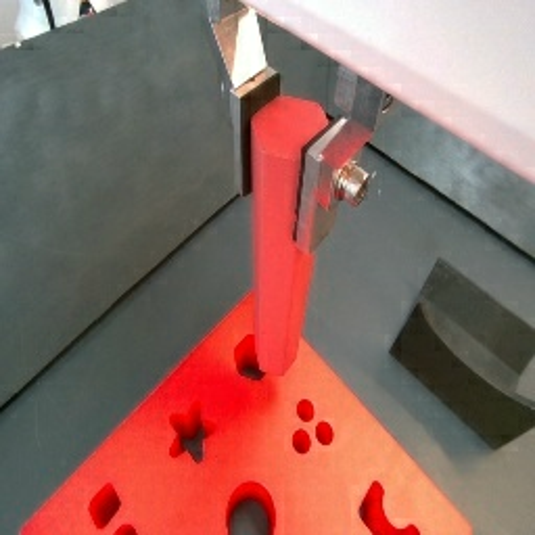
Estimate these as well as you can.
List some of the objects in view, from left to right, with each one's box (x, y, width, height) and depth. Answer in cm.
red board with holes: [23, 297, 449, 238], 25.8 cm
black curved block: [391, 261, 144, 186], 36.0 cm

